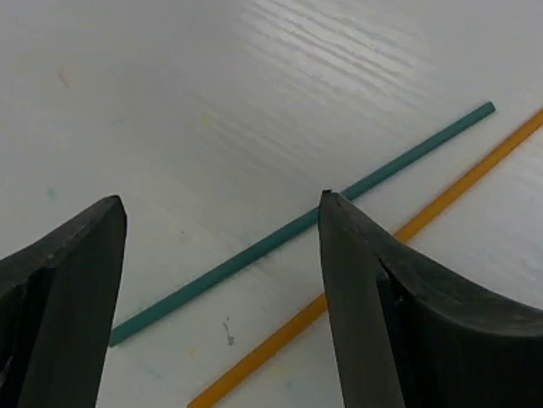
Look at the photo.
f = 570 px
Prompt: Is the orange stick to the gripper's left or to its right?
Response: Right, I think.

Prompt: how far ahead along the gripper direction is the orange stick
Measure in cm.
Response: Close to 0.7 cm.

